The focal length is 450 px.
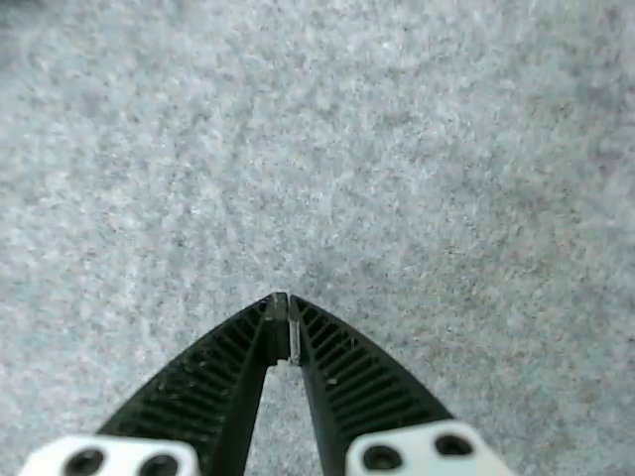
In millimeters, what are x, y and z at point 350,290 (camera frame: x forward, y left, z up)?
(129, -13, -17)

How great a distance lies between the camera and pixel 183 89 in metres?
0.13

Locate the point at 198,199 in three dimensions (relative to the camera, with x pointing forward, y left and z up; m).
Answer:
(0.129, 0.031, 0.009)

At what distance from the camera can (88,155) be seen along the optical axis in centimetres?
13.0

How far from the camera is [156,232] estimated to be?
13.0 cm

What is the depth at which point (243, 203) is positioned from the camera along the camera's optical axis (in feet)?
0.42

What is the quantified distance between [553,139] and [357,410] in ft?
0.30

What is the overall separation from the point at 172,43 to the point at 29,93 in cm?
4.4

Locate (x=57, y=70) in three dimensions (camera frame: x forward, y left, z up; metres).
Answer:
(0.130, 0.071, 0.046)

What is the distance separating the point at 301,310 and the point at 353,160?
0.04 metres

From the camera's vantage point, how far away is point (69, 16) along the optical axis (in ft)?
0.43

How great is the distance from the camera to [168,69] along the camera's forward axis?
0.421 ft

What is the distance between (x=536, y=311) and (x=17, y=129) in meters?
0.16

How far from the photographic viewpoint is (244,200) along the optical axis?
0.13m

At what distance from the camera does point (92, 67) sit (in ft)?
0.42

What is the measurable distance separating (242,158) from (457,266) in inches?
2.68

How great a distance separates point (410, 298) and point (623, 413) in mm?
71

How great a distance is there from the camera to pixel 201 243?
13.0 cm
